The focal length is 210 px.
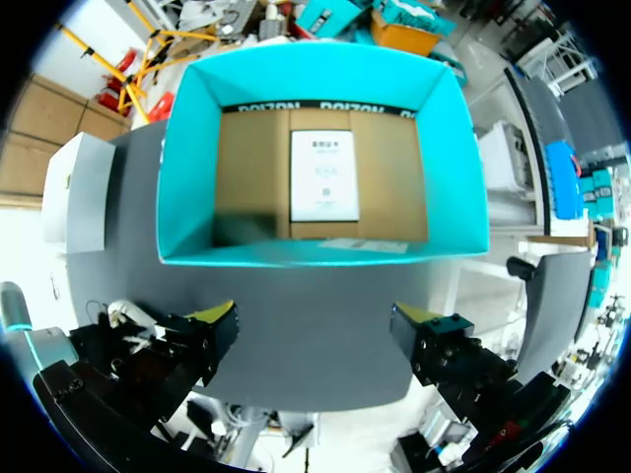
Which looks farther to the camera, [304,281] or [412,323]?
[304,281]

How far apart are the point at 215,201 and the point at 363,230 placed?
26.6cm

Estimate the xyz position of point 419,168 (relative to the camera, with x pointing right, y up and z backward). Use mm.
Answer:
(195, 122, -347)

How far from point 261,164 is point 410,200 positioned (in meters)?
0.27

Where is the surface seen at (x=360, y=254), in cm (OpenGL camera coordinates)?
(4.8, -2.3, -22.1)

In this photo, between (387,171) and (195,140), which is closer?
(195,140)

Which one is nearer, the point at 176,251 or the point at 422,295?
the point at 176,251

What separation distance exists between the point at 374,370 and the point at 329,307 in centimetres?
18.0

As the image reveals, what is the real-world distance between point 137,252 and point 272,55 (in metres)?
0.47

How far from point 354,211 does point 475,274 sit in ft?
1.04

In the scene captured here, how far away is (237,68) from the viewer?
0.23 metres

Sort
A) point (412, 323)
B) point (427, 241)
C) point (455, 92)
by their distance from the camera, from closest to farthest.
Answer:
point (412, 323)
point (455, 92)
point (427, 241)

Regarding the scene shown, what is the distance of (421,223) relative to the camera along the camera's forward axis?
1.143 feet

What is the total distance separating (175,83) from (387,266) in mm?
1522

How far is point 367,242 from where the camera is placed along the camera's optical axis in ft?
1.01

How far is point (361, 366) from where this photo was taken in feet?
1.16

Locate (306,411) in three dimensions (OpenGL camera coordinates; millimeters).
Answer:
(-23, -412, -353)

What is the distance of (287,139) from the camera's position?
0.34 meters

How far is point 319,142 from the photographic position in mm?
345

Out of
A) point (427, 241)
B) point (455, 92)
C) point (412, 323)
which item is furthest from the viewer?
point (427, 241)

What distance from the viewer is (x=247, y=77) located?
0.821ft

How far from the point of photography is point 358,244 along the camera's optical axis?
290 mm

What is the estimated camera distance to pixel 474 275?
0.36 m
